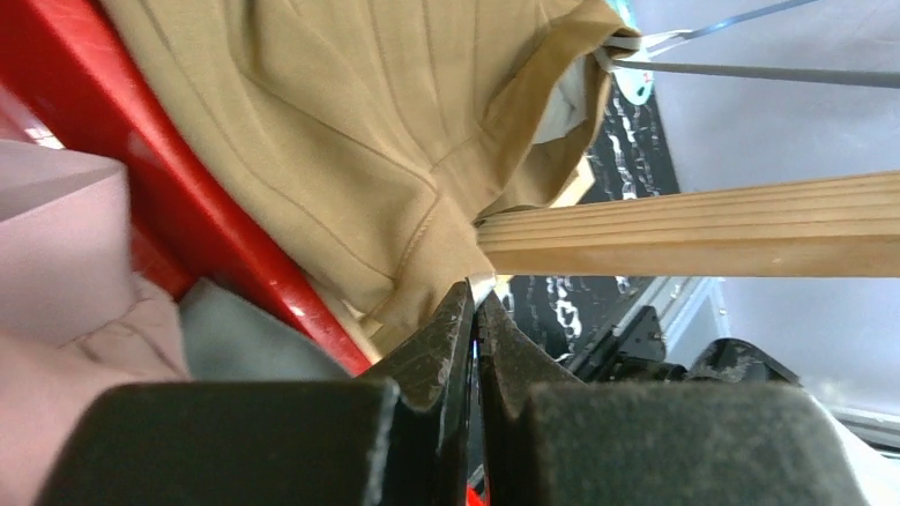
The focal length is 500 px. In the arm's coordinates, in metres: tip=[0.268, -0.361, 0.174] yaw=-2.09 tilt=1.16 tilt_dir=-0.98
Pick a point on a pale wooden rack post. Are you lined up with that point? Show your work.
Pale wooden rack post: at (883, 223)
Where the gripper would land if lowered straight down: (356, 289)
Error right in the image ~ 0.100 m
Error up in the image ~ 0.022 m
Image right, in the arm's axes = (cos(yaw), sin(yaw)) = (cos(-2.09), sin(-2.09)) = (-0.496, -0.868)
Image up, in the arm's axes = (-sin(yaw), cos(yaw)) = (0.868, -0.496)
Move = error right * image right + error up * image up = 0.100 * (-0.496, -0.868) + 0.022 * (0.868, -0.496) = (-0.031, -0.098) m
Target = tip + move = (0.268, -0.361) + (-0.031, -0.098) = (0.237, -0.459) m
Length of the move = sqrt((-0.031)**2 + (-0.098)**2) = 0.103 m
Lined up (within 0.02 m)? 0.103 >= 0.02, so no
